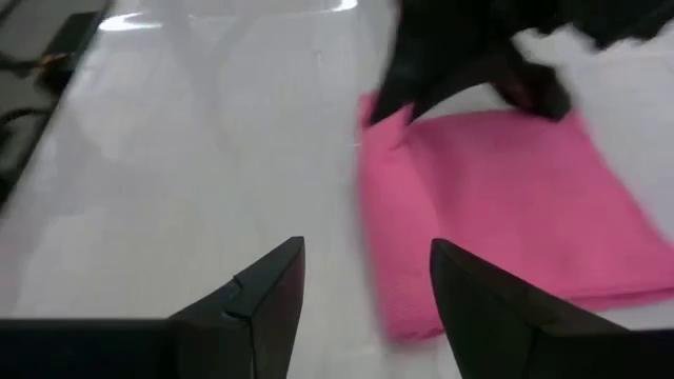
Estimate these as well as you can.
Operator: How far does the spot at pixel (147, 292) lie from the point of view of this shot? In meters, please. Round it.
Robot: 0.20
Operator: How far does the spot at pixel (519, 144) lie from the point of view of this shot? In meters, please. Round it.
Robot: 0.23
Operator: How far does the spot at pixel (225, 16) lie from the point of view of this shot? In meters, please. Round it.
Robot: 0.35
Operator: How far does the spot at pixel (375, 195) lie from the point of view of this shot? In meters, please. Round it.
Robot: 0.21
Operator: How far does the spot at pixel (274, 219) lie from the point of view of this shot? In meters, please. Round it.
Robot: 0.22
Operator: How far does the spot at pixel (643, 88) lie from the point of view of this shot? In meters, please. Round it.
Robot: 0.27
